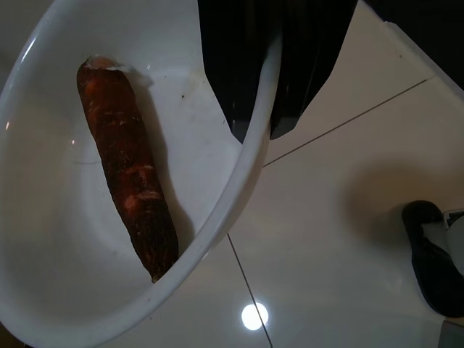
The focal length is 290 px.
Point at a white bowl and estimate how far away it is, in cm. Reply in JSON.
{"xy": [76, 288], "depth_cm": 12.8}
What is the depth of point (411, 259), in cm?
51.8
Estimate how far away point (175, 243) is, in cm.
11.3
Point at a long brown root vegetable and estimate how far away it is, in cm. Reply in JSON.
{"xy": [106, 94], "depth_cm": 14.0}
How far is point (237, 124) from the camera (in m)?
0.082
